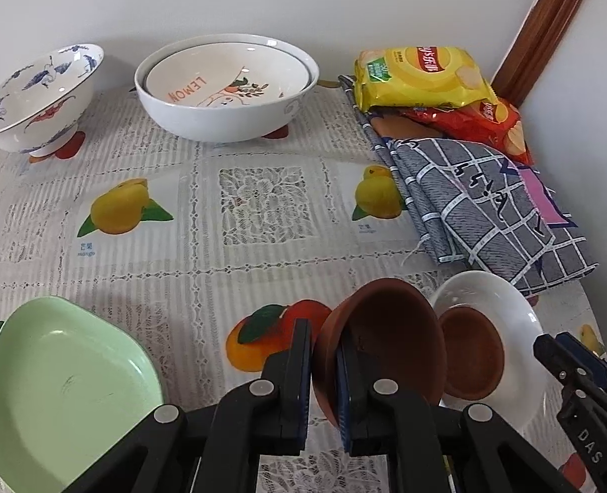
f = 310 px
which farther the brown clay bowl seen at column 391, row 343 or the surface at column 325, row 200	The surface at column 325, row 200.
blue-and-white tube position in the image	Not in view.
